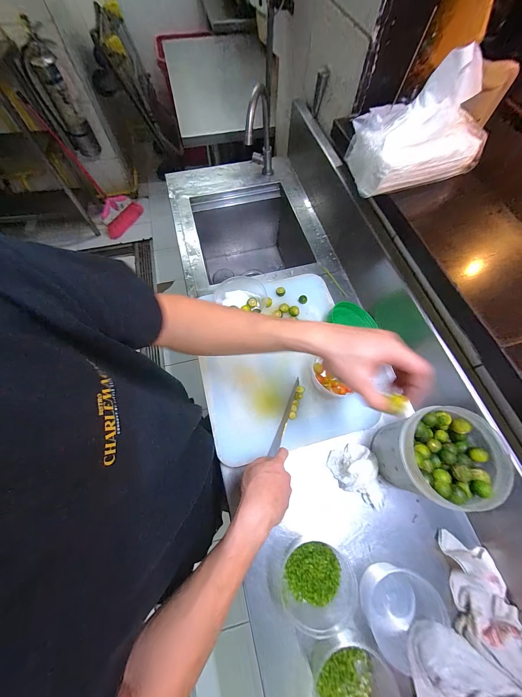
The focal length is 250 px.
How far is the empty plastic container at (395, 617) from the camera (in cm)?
40.1
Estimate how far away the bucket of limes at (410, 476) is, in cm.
43.5
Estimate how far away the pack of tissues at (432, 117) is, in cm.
42.3
